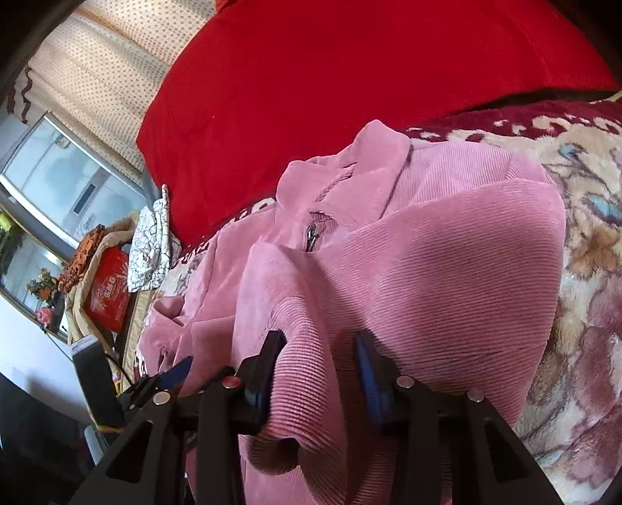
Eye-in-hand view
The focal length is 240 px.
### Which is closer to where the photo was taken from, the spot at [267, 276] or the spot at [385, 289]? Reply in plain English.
Of the spot at [385, 289] and the spot at [267, 276], the one nearer the lens is the spot at [385, 289].

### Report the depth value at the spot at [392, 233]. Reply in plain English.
From the viewpoint of this photo, the spot at [392, 233] is 126 mm away.

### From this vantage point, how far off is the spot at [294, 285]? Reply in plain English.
The spot at [294, 285] lies at roughly 126 mm from the camera.

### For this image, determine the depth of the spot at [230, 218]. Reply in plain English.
From the viewpoint of this photo, the spot at [230, 218] is 456 mm away.

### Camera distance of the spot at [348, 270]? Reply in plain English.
The picture puts the spot at [348, 270] at a depth of 143 mm.

